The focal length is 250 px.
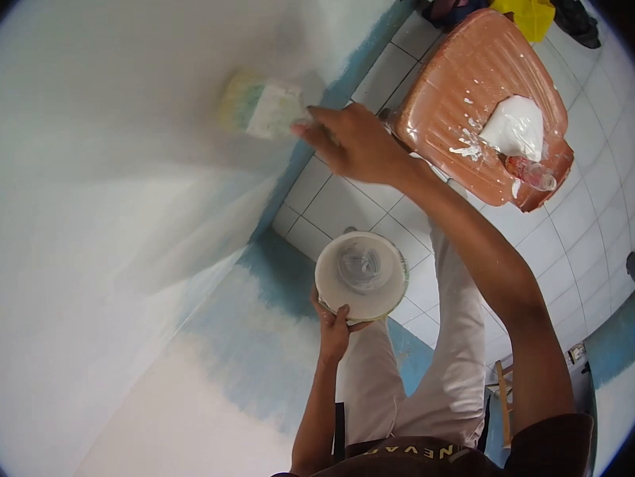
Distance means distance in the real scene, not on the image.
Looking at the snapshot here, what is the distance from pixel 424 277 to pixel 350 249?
0.70 meters

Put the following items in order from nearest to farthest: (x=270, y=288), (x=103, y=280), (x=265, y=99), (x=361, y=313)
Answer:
(x=265, y=99)
(x=103, y=280)
(x=361, y=313)
(x=270, y=288)

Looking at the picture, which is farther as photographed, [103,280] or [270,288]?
[270,288]

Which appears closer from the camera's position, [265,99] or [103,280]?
[265,99]

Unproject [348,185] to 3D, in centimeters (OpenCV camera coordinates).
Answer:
(13.3, -22.6, 103.5)

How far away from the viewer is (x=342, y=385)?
22.24 inches

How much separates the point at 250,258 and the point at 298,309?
31.0 cm

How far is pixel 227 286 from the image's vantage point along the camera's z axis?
0.92 m

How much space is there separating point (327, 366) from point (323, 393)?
0.187 ft

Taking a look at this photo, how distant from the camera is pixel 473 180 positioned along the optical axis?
480 millimetres

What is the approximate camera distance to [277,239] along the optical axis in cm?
123.5

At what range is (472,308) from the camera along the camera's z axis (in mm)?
471

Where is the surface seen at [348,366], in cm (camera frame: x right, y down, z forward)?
(9.1, 35.6, 61.6)

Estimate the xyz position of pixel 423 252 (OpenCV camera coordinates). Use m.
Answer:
(0.481, 0.060, 1.037)

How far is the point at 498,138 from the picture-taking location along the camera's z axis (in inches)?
16.07

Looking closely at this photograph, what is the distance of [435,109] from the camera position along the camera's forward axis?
427mm

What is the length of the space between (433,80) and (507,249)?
38.0cm

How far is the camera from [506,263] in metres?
0.21

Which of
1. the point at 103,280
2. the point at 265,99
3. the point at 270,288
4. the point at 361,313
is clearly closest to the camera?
the point at 265,99

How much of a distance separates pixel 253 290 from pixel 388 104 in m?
0.90

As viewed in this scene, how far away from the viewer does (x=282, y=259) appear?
3.849 feet

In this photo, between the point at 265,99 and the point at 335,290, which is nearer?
the point at 265,99

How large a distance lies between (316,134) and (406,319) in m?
1.30
